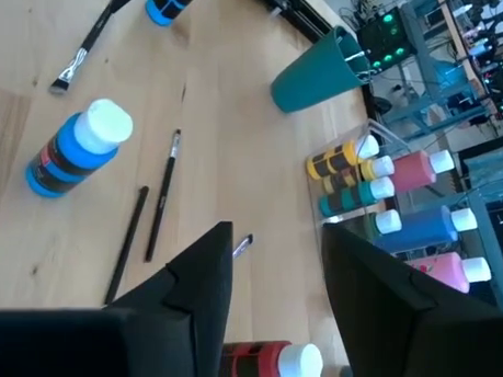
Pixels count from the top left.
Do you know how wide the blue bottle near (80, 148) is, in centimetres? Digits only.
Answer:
3.1
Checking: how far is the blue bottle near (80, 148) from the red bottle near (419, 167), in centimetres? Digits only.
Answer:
43.3
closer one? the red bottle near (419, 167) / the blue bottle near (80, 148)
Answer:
blue bottle
